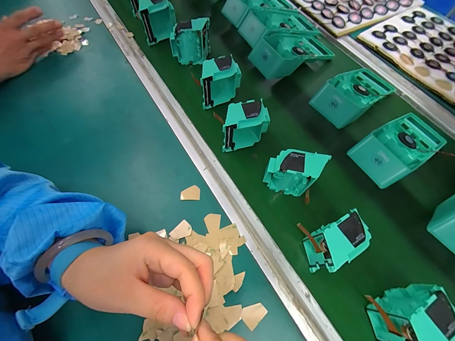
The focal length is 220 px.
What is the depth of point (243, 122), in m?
0.340
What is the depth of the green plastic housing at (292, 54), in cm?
47.0
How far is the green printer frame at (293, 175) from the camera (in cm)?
32.4
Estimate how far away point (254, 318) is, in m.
0.270
